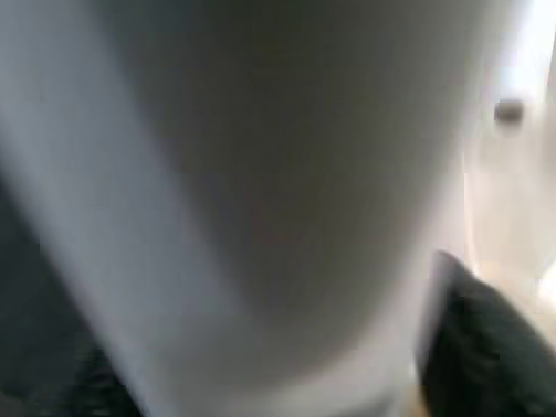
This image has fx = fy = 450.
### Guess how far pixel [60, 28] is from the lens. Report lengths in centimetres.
6.2

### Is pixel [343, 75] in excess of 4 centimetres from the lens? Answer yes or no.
Yes.

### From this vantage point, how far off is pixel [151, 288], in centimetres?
6.5

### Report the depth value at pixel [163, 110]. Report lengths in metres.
0.072

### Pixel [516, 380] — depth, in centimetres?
6.7

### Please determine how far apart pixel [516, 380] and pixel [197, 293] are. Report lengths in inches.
1.9

